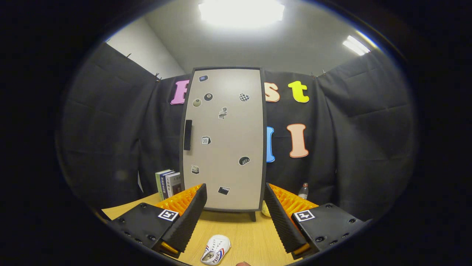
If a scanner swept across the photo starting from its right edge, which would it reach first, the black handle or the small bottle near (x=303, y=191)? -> The small bottle
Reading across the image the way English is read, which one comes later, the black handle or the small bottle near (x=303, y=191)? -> The small bottle
